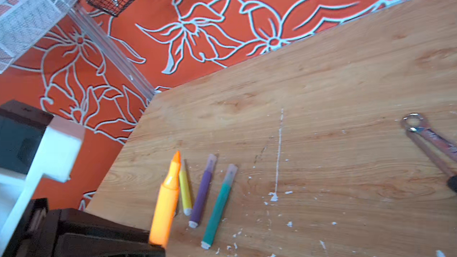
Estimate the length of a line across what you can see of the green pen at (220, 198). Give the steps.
Actual size ≈ 13.6 cm
Endpoints: (204, 248), (233, 164)
Size in the image = √((233 − 204)² + (248 − 164)²) = 89 px
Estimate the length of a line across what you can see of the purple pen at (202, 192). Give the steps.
Actual size ≈ 13.6 cm
Endpoints: (193, 227), (213, 154)
Size in the image = √((213 − 193)² + (227 − 154)²) = 76 px
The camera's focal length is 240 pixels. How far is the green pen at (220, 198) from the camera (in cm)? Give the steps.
Depth = focal length × actual size / size in the image = 240 × 13.6 / 89 = 36.7 cm
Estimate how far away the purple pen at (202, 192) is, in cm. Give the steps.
Depth = focal length × actual size / size in the image = 240 × 13.6 / 76 = 42.9 cm
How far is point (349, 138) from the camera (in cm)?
32.5
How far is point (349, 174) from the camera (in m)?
0.296
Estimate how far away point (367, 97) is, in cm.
34.6
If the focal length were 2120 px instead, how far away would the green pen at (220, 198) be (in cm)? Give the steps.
Depth = focal length × actual size / size in the image = 2120 × 13.6 / 89 = 324.0 cm
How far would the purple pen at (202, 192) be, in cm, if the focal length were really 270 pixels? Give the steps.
Depth = focal length × actual size / size in the image = 270 × 13.6 / 76 = 48.3 cm
